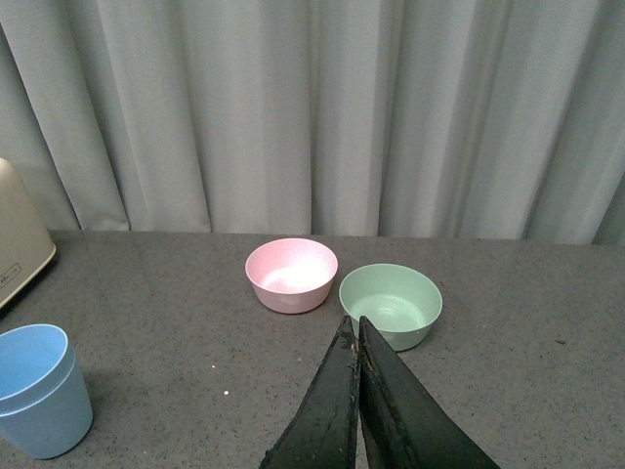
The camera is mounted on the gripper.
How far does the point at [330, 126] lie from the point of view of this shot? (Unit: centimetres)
The distance from the camera to the point at [330, 126] is 57.3 cm.
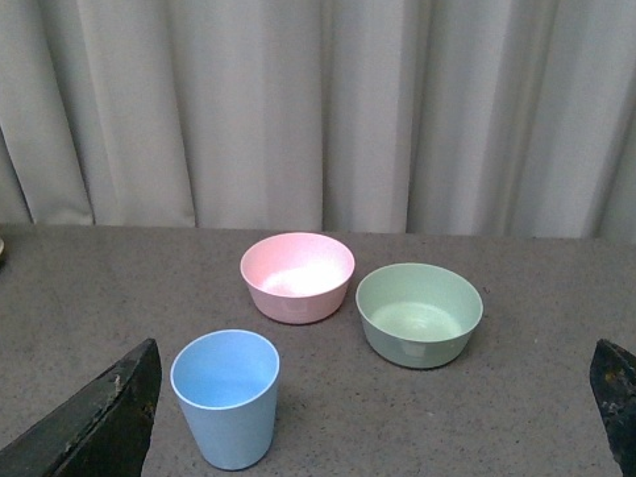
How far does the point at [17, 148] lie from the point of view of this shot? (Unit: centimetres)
The distance from the camera to the point at [17, 148] is 64.2 cm.
